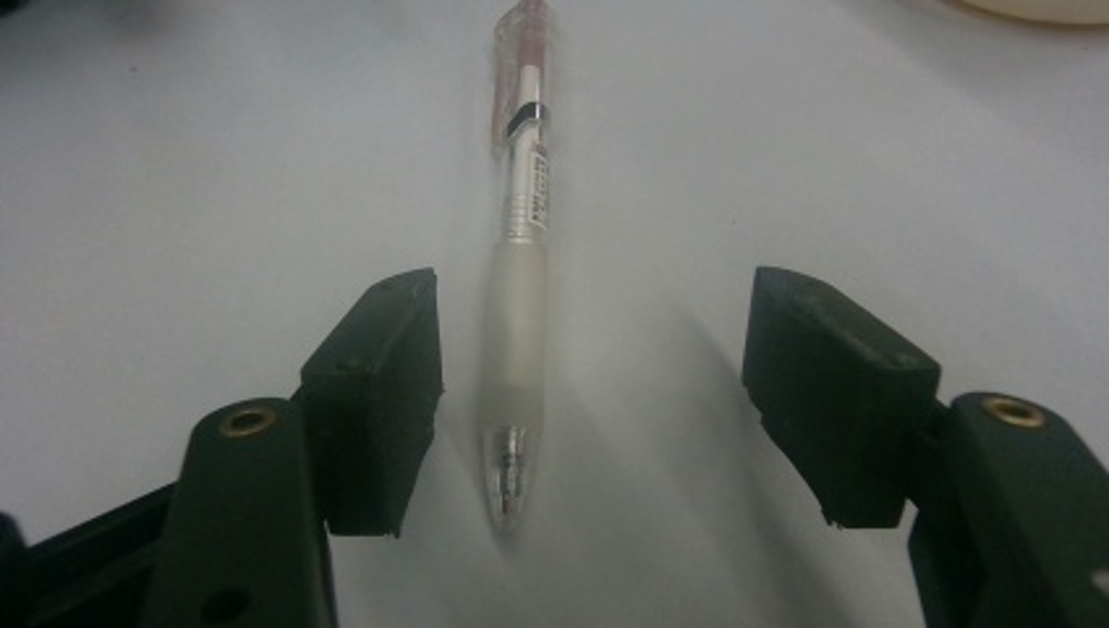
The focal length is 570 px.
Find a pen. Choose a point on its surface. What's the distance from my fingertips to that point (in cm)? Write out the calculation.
Where the fingertips would meet: at (598, 346), depth ~ 11.2 cm
Pen: at (511, 391), depth ~ 10.2 cm
Ahead = object depth - fingertip depth = 10.2 - 11.2 = -1.0 cm
Right of the fingertips ~ -1.6 cm
Down from the fingertips ~ 0.7 cm
Total distance = sqrt(ahead**2 + right**2 + down**2) = sqrt((-1.0)**2 + (-1.6)**2 + 0.7**2) = 2.0 cm
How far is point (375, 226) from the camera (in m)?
0.13
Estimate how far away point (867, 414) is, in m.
0.07
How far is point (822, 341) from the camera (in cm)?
7.7
